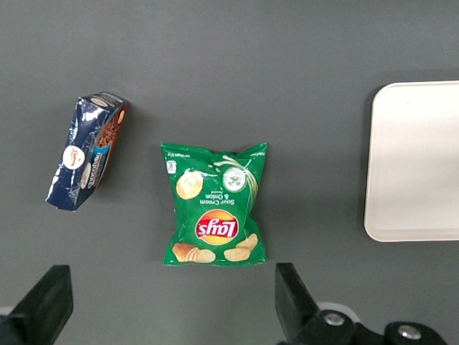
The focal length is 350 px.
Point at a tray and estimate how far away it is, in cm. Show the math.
Pixel: (425, 161)
Endpoints: (423, 82), (423, 240)
Size in the image = 240 - 82 = 158 px
True size ≈ 26.1 cm
Distance = focal length · true size / size in the image = 350 · 26.1 / 158 = 57.8 cm
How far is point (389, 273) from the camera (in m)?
0.603
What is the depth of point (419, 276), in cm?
60.4
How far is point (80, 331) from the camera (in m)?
0.636
